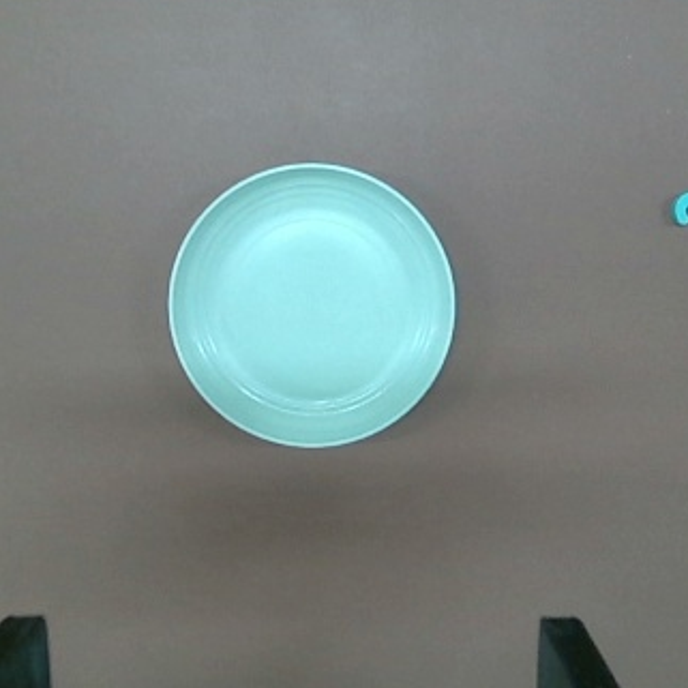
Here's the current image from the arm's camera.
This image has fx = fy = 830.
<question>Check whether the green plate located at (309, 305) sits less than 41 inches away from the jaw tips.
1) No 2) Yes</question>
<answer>2)</answer>
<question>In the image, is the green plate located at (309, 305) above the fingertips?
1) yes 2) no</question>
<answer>1)</answer>
